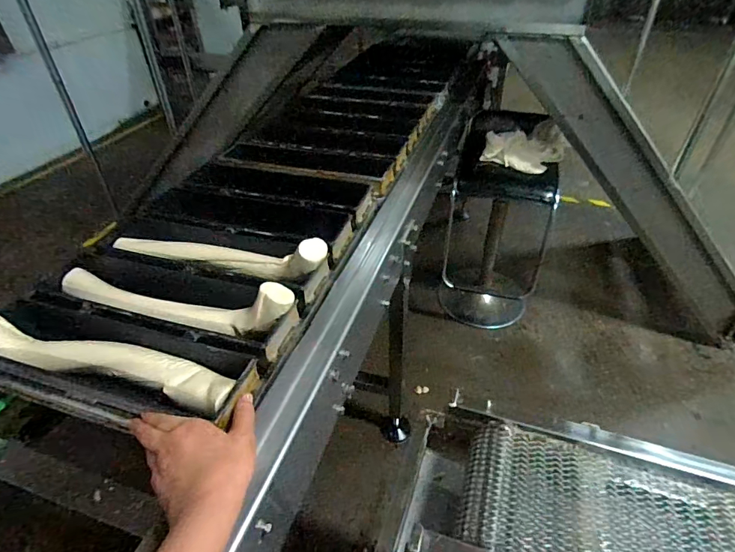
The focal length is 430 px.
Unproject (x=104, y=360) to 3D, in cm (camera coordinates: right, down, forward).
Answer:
(-34.4, 11.1, 57.2)

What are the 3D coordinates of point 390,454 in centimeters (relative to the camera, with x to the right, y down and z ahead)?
(3.7, 28.4, 67.7)

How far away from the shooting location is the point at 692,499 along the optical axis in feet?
1.65

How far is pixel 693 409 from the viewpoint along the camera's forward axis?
152.2cm

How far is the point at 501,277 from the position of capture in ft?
6.36

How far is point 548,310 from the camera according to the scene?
1.88 m

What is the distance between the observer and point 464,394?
167.5cm

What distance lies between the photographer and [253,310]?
600mm

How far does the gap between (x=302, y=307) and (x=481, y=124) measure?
140.2 centimetres

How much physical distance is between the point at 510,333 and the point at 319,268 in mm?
1350

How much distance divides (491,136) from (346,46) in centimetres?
61.8

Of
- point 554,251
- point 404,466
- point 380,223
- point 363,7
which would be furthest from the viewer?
point 554,251

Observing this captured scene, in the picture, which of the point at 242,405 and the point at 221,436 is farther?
the point at 242,405

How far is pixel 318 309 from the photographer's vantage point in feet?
2.14

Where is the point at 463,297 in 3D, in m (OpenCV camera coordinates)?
(0.455, 0.102, 2.008)

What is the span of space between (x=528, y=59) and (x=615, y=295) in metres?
1.17

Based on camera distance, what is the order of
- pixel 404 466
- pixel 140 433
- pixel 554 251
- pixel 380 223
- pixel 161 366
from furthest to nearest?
pixel 554 251, pixel 380 223, pixel 404 466, pixel 161 366, pixel 140 433

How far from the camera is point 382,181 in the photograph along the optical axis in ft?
2.95

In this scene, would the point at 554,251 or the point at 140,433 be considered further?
the point at 554,251

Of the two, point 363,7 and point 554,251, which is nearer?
point 363,7

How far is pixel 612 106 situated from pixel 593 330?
1.00m

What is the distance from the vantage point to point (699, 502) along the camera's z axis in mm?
498

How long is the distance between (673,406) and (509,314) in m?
0.70
